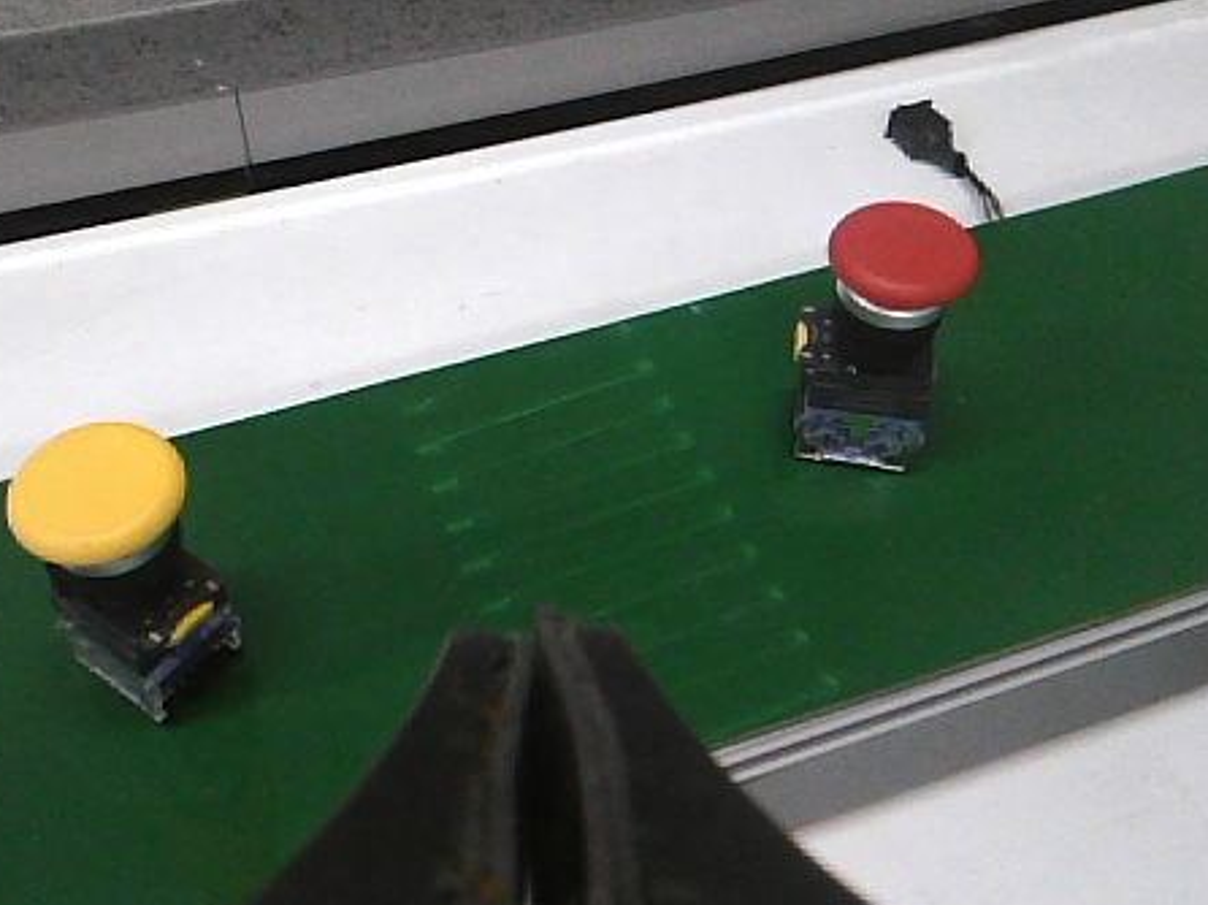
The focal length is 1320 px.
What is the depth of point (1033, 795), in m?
0.397
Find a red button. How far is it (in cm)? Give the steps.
Position in the image: (906, 256)
Endpoints: (832, 256), (979, 256)
Size in the image = 979 − 832 = 147 px
True size ≈ 3.7 cm
Distance = focal length × true size / size in the image = 1320 × 3.7 / 147 = 33.2 cm
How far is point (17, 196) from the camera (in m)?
0.548
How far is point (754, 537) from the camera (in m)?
0.373
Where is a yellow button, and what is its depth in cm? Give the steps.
Position in the image: (98, 491)
Endpoints: (9, 494), (182, 494)
Size in the image = 182 − 9 = 173 px
True size ≈ 3.8 cm
Distance = focal length × true size / size in the image = 1320 × 3.8 / 173 = 29.0 cm
